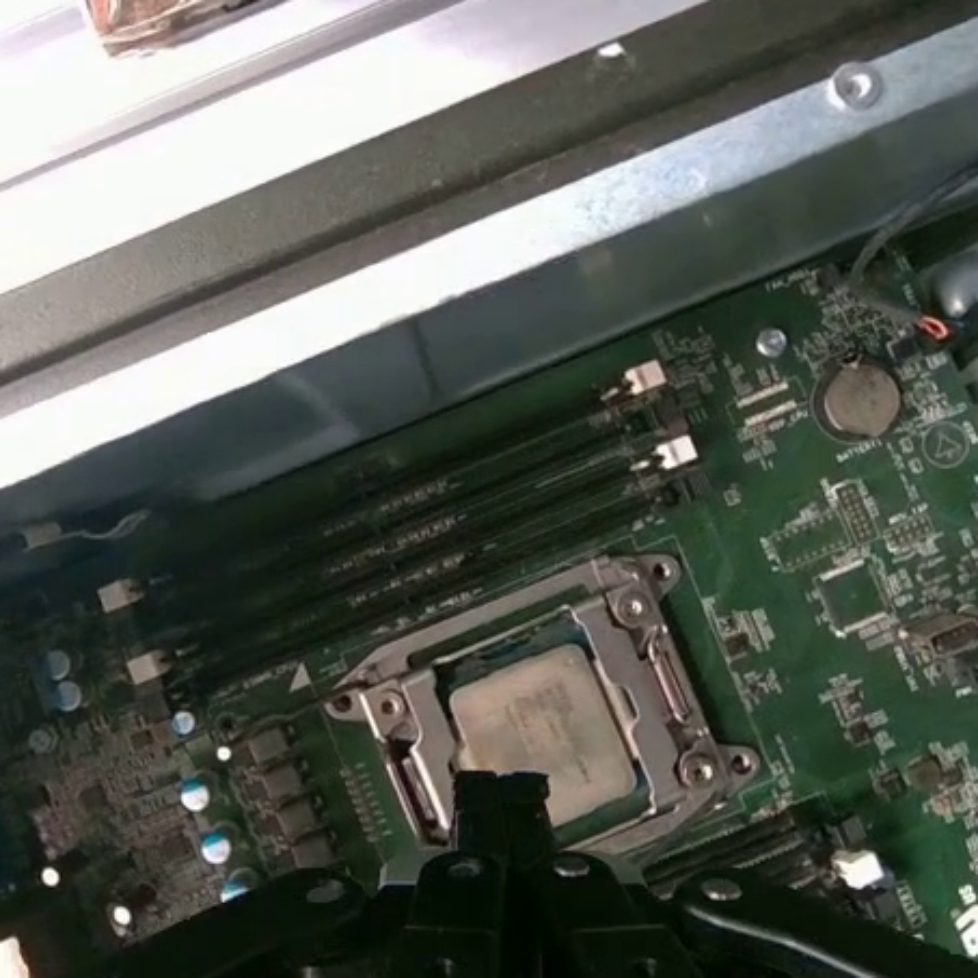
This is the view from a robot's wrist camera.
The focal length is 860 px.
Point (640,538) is 1.5cm above the table.
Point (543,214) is 16.6cm above the table.
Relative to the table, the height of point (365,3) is 0.0cm.
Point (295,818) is 2.1cm above the table.
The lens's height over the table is 25.2cm.
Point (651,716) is 2.1cm above the table.
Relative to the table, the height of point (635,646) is 1.8cm.
